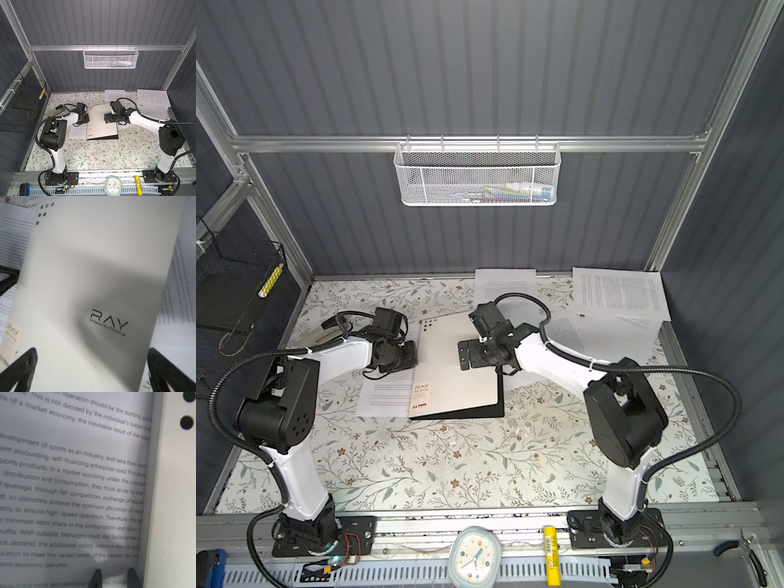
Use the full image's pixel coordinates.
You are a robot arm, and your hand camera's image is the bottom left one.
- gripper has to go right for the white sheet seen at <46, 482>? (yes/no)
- no
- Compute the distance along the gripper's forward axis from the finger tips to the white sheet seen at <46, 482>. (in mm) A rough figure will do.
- around 18 mm
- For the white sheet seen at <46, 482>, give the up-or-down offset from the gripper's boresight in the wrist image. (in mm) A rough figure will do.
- up: 58 mm
